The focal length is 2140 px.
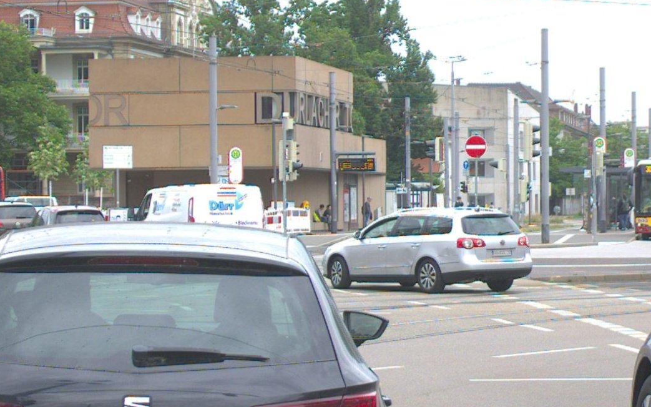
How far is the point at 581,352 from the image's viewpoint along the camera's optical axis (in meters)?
21.6

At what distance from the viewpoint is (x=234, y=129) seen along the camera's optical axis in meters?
73.6

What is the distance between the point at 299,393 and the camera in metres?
6.38

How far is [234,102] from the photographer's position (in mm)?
73641

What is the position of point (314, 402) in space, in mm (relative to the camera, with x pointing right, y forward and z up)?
(-32, 6424, -594)

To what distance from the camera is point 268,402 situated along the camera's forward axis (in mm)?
6313

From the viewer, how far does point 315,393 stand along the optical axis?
6395 mm

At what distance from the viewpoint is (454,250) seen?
3726 centimetres

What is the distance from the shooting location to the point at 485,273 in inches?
1447

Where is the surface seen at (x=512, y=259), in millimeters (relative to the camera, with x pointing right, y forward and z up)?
(3225, 36877, -972)

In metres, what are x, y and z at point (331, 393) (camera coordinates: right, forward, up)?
(0.02, 6.41, -0.57)

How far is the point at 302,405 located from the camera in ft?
20.8
